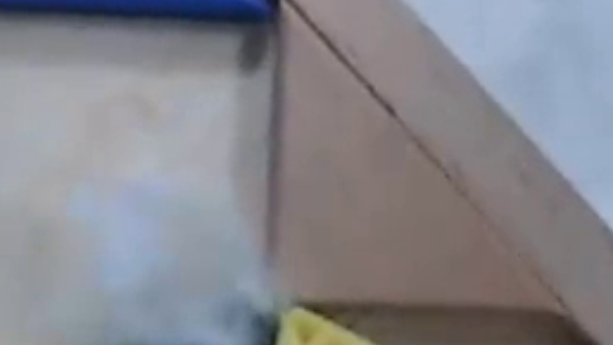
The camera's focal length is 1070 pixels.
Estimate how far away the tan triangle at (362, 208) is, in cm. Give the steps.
Physical size ~ 2.2 cm
Endpoints: (281, 282), (426, 152)
Size in the image = sqrt((426 - 281)**2 + (282 - 152)**2) = 195 px
Distance = focal length * physical size / size in the image = 1070 * 2.2 / 195 = 12.1 cm
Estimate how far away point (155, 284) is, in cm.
12.7
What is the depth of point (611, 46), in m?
0.133
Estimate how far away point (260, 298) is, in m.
0.125
